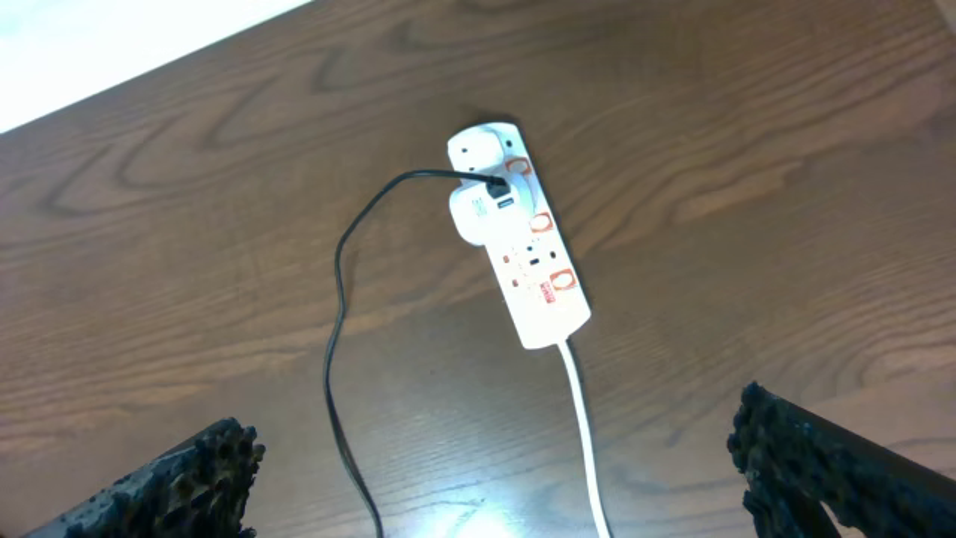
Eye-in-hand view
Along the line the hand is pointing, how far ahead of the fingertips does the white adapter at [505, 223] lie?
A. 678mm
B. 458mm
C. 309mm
C.
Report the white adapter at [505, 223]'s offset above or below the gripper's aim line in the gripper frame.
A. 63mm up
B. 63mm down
B.
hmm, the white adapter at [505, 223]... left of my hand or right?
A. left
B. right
B.
